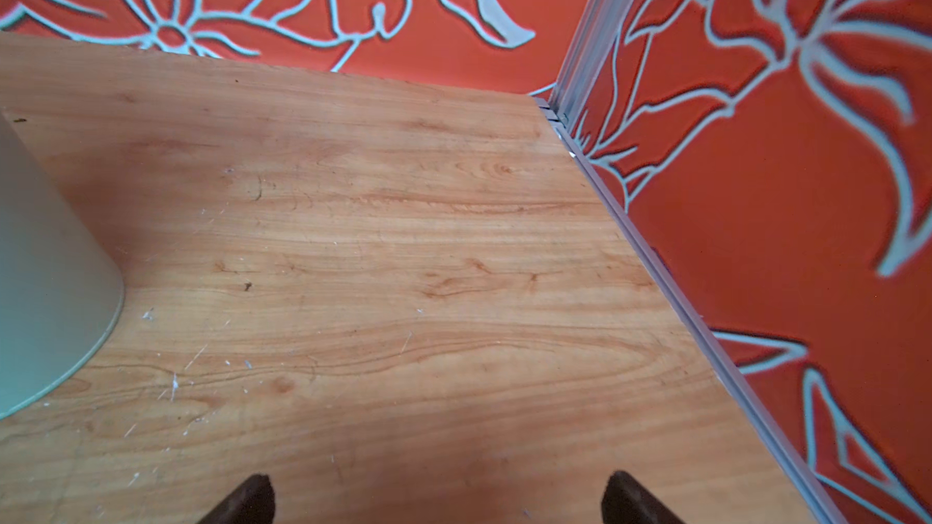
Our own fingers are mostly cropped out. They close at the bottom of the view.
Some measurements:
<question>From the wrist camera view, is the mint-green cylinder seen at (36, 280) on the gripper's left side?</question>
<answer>yes</answer>
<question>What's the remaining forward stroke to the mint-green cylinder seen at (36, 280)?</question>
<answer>about 5.8 cm</answer>
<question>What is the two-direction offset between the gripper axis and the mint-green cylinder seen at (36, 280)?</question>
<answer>15.6 cm left, 3.2 cm up</answer>
